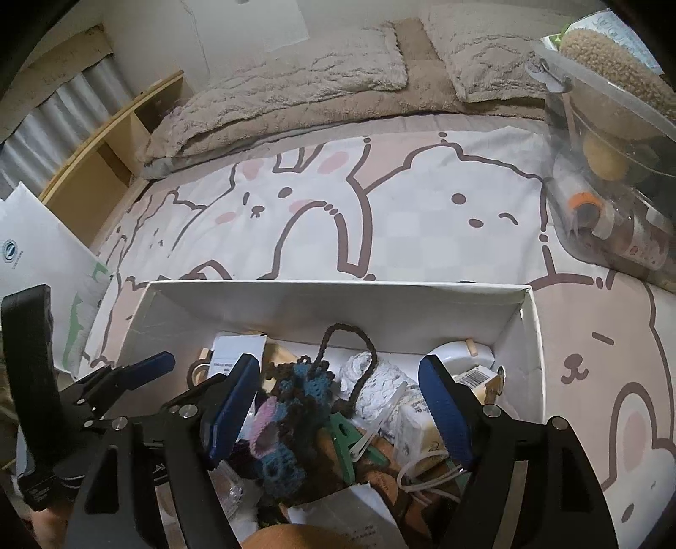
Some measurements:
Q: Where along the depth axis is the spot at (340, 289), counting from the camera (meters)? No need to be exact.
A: Approx. 0.15 m.
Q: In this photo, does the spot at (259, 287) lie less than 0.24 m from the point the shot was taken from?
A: Yes.
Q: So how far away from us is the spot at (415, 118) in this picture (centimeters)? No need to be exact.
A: Approx. 43 cm.
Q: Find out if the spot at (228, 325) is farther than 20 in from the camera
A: No.
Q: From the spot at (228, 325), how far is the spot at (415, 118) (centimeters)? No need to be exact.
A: Approx. 50 cm.
